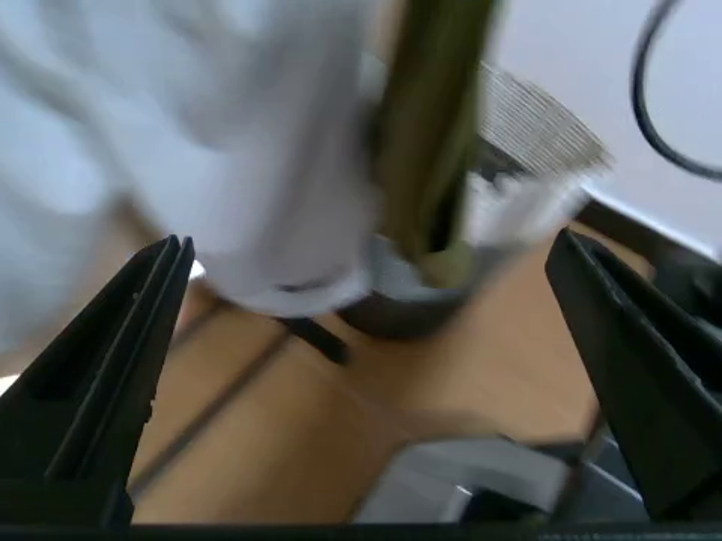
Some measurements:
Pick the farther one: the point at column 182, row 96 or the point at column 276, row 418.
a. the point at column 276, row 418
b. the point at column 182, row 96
a. the point at column 276, row 418
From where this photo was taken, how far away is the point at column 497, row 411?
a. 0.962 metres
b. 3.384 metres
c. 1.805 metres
a. 0.962 metres
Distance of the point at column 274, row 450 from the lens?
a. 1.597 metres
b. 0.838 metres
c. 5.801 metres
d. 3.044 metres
b. 0.838 metres
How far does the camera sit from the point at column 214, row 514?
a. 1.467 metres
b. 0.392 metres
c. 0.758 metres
c. 0.758 metres
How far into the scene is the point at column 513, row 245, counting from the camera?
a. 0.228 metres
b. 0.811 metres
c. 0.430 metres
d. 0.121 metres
b. 0.811 metres
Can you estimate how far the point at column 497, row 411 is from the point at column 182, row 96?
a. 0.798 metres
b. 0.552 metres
a. 0.798 metres
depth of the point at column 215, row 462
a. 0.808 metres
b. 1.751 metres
a. 0.808 metres
